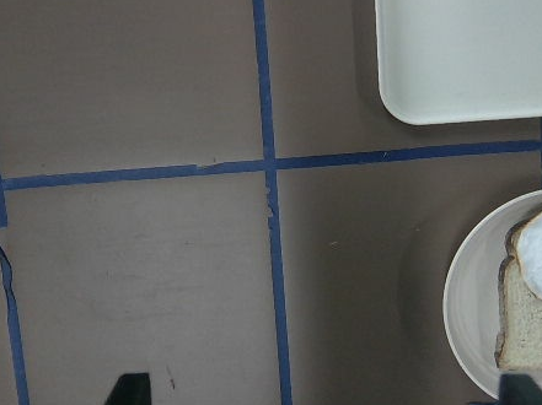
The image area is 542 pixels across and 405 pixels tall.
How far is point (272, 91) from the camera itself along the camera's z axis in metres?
0.492

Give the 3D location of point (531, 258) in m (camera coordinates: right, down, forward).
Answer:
(0.221, 0.047, 0.482)

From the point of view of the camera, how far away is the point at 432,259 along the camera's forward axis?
1.675 feet

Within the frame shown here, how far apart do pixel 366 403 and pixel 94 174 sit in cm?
32.5

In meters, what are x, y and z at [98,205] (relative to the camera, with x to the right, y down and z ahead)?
(-0.154, 0.003, 0.511)

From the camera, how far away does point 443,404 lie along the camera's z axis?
530 mm

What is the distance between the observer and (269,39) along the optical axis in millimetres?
486

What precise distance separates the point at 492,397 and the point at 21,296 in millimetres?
441

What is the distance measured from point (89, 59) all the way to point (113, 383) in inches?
11.65

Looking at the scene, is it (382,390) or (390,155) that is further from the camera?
(382,390)

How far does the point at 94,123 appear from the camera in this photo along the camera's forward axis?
19.68 inches

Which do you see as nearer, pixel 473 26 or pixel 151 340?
pixel 473 26

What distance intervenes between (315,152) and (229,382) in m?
0.226

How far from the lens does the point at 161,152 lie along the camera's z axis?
50.2 cm

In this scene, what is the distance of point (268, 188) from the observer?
1.657 feet

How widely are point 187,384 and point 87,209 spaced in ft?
0.609

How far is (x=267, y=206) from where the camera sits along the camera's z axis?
1.665 feet

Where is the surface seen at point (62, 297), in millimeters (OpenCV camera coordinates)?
(-190, 87, 524)

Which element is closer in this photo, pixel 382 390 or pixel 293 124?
pixel 293 124

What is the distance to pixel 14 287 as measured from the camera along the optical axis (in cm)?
52.4

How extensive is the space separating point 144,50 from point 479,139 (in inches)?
11.91
